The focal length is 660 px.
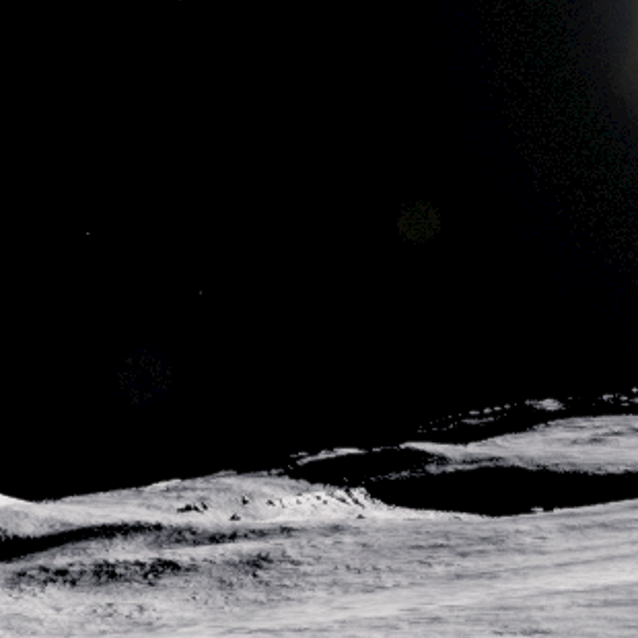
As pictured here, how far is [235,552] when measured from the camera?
207ft

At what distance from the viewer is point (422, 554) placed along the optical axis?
52.1 metres

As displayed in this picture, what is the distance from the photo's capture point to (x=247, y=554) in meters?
61.6

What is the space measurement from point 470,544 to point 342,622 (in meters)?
42.7

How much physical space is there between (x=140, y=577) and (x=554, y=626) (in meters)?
52.2

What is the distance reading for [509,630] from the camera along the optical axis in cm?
1083

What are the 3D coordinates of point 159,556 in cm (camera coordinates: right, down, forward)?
(-1559, 2302, 6433)

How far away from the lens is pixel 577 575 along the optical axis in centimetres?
2213

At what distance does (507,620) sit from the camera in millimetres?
11908

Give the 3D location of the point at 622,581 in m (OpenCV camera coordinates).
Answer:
(7.64, 6.65, 17.25)

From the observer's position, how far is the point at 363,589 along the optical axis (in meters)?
36.9

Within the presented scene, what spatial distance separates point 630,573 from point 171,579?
140ft

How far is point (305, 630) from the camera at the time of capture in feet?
46.9

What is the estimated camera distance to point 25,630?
33663mm

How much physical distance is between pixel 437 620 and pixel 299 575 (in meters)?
37.9

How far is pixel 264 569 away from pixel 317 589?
14.3 metres

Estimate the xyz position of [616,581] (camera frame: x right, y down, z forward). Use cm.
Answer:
(760, 676, 1752)
